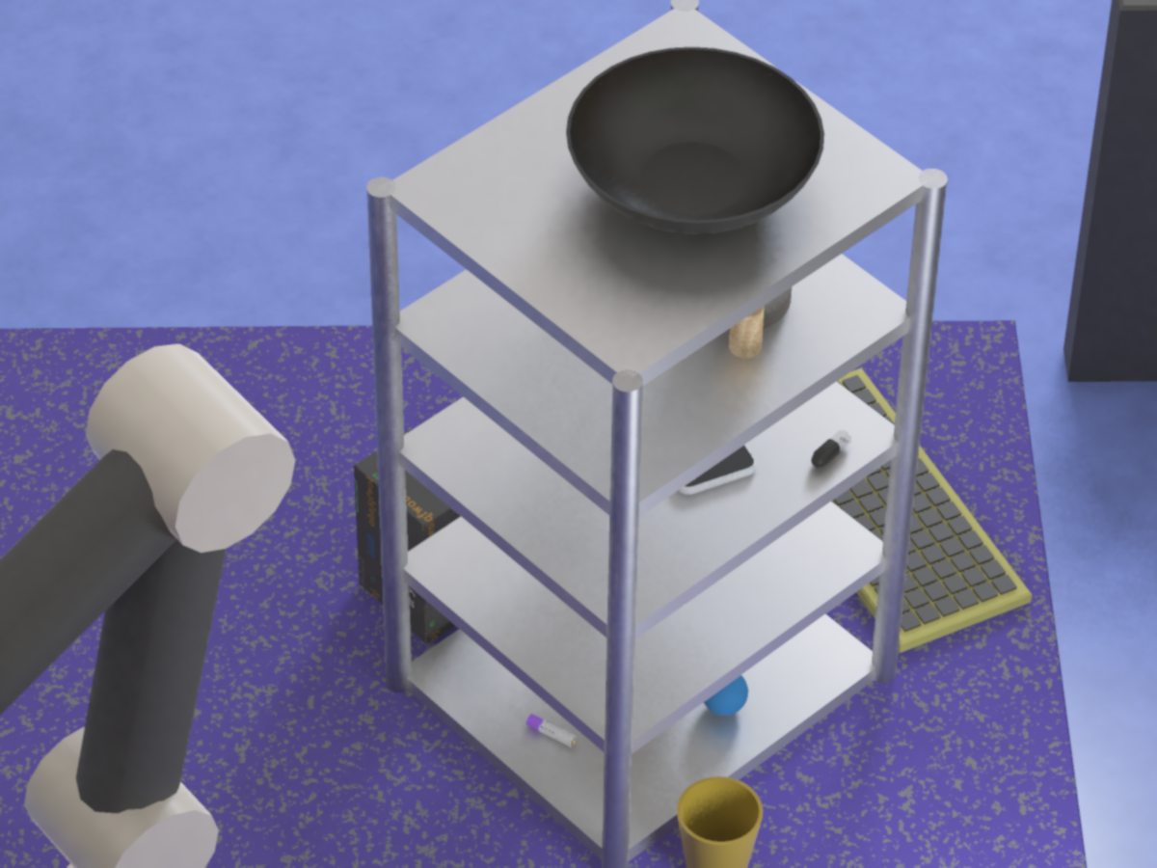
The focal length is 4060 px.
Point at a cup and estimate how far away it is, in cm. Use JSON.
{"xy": [718, 823], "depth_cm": 330.9}
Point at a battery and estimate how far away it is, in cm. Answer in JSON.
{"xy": [551, 730], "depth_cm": 337.6}
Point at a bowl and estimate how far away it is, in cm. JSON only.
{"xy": [694, 139], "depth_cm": 305.2}
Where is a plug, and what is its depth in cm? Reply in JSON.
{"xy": [830, 448], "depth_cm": 320.8}
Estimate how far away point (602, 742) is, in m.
3.207
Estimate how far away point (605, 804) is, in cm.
323.4
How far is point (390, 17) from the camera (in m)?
5.429
